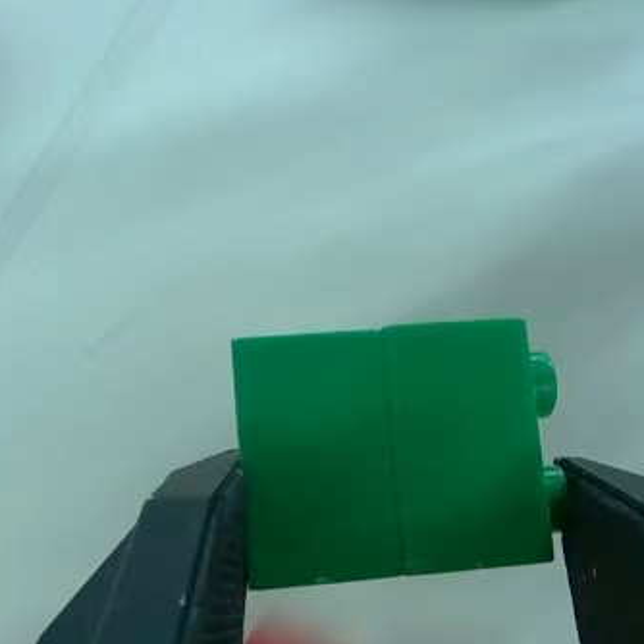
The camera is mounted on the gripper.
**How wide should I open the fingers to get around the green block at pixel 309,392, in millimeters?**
Around 19 mm across.

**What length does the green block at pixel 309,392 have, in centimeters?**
Best guess, 3.1 cm.

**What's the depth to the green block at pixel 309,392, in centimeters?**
9.8 cm, roughly.

